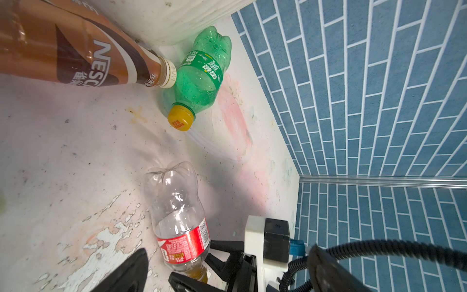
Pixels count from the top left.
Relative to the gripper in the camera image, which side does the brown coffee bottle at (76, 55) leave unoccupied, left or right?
right
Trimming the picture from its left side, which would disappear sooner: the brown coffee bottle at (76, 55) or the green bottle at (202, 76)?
the brown coffee bottle
